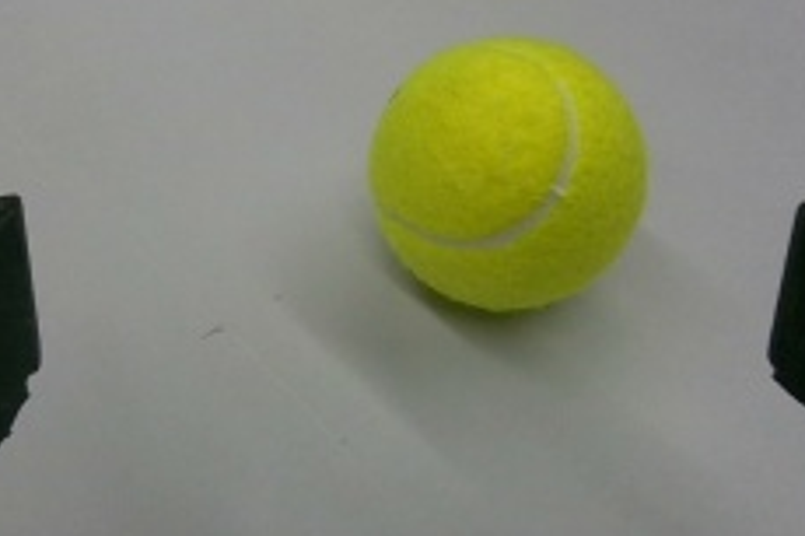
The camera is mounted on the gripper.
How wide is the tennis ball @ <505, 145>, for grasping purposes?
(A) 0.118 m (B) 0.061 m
(B)
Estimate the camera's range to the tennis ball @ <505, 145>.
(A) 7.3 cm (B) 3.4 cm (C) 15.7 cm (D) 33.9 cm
(C)
